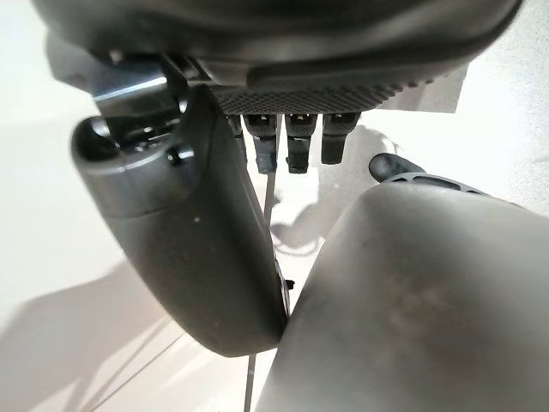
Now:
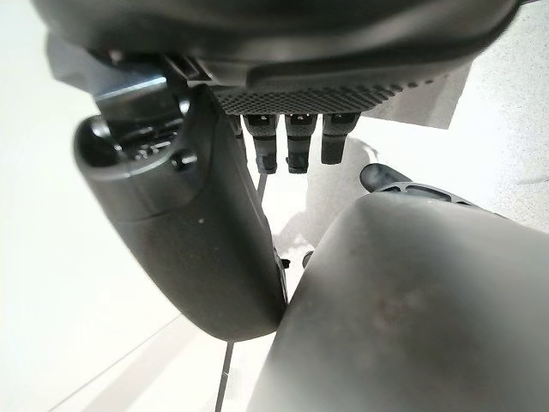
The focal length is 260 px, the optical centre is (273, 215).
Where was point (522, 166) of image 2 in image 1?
[537, 144]
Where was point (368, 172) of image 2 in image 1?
[377, 163]
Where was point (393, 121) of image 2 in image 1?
[397, 110]
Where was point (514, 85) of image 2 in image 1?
[520, 61]
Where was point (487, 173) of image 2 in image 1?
[500, 154]
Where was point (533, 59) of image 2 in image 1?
[537, 33]
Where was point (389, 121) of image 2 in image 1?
[393, 110]
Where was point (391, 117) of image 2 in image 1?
[395, 106]
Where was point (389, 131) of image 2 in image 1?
[393, 121]
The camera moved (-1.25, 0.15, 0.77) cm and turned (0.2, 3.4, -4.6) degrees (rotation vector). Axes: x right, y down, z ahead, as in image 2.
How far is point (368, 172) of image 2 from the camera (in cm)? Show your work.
Match in image 1: (377, 163)
Lens distortion: small
Corrected for the turn = (377, 163) rotated by (-0.2, -3.4, 4.6) degrees = (363, 173)
Shift in x = 363 − 368 = -5 px, too small to triangulate
Depth ≈ 59.9 cm
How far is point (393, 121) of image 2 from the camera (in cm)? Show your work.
Match in image 1: (397, 110)
Lens distortion: small
Corrected for the turn = (397, 110) rotated by (-0.2, -3.4, 4.6) degrees = (386, 123)
Shift in x = 386 − 393 = -7 px, too small to triangulate
Depth ≈ 61.5 cm
